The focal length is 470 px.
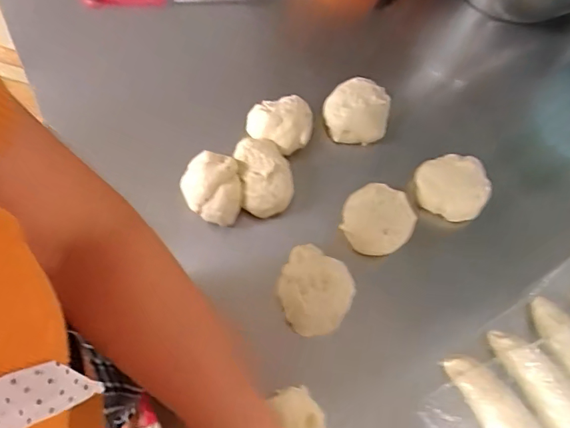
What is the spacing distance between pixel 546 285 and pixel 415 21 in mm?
435

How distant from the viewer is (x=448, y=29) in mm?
734

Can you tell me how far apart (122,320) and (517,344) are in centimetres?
36.7

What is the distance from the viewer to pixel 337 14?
0.714 m

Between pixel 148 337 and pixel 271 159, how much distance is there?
269 mm

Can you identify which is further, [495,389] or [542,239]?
[542,239]

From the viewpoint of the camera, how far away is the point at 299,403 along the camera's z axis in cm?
42.2

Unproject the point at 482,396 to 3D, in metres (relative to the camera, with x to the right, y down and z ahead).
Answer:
(0.185, 0.171, 0.443)

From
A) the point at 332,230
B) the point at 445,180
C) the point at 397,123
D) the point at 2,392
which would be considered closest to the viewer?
the point at 2,392

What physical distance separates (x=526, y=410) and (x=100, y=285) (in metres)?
0.390

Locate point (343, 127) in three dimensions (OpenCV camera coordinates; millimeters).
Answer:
(70, -103, 564)

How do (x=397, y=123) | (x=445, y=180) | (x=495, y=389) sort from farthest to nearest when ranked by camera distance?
(x=397, y=123)
(x=445, y=180)
(x=495, y=389)

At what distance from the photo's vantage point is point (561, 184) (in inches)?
30.81

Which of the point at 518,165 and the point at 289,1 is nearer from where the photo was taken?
the point at 289,1

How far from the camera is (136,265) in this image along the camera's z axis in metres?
0.305

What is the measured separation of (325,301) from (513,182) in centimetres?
56.5

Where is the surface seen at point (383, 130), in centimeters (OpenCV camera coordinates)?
(12.1, -10.2, 57.9)

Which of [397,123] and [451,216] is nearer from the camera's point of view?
[451,216]

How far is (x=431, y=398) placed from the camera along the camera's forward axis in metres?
0.450

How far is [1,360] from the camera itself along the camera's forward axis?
190 mm

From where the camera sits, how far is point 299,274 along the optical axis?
483 millimetres

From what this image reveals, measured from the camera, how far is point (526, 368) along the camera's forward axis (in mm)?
448

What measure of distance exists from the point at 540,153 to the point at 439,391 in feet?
1.666
